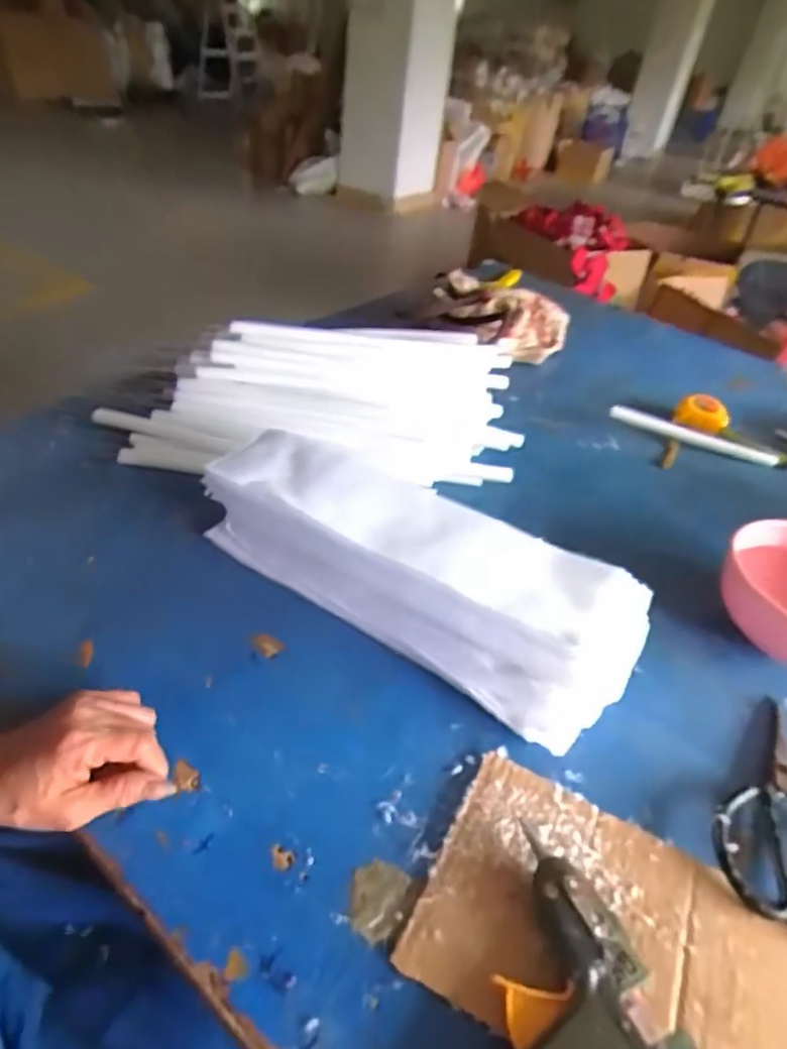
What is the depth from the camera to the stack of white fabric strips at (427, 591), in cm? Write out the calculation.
Opposite edges: (208, 470), (629, 681)
Actual span across the view ≈ 39.3 cm
Apparent span = √((629 - 208)² + (681 - 470)²) = 471 px
Focal length ≈ 610 px
Distance = focal length × actual span / apparent span = 610 × 39.3 / 471 = 50.9 cm
